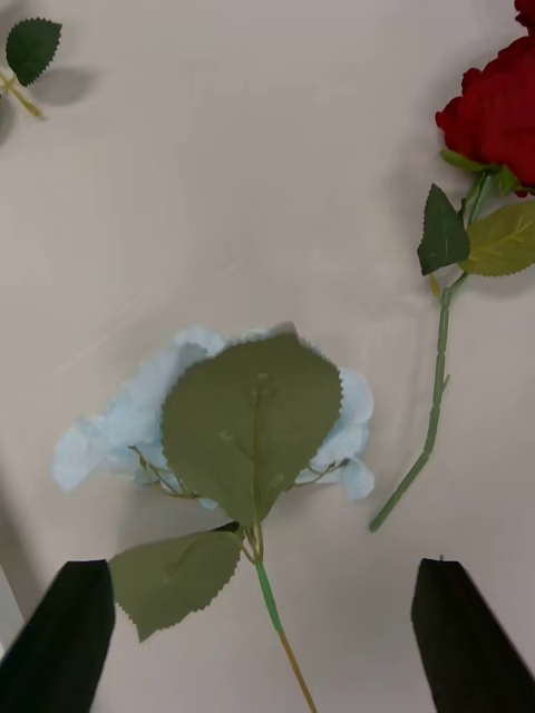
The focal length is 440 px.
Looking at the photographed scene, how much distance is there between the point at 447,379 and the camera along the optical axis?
301 millimetres

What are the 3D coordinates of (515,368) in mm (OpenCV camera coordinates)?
(176, 8, 305)

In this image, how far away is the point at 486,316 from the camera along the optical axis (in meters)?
0.304

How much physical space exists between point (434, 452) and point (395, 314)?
9.9 centimetres

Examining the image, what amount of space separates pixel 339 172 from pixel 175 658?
1.120 feet

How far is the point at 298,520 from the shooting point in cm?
29.0

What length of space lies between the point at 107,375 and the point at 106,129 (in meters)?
0.162

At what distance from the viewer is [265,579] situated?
28.7 centimetres

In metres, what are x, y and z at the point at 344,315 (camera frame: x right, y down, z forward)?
(0.054, -0.028, 0.296)

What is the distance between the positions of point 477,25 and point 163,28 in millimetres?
221

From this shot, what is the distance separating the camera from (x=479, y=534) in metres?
0.301

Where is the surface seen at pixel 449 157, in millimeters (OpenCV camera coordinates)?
(120, -130, 282)

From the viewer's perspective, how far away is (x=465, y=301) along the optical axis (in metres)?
0.303

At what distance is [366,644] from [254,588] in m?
0.086

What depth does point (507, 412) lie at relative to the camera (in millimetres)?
304

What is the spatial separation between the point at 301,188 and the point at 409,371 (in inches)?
5.69

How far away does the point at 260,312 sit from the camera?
0.954ft

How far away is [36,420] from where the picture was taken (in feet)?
0.908
